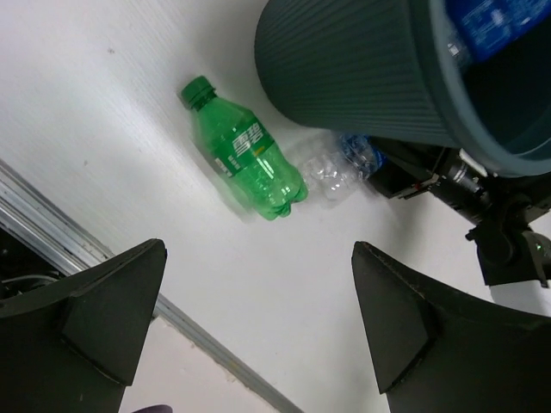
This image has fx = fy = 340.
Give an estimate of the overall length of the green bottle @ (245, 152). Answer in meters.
0.16
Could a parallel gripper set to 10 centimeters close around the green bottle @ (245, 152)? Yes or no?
yes
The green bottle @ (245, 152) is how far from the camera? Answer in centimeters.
32
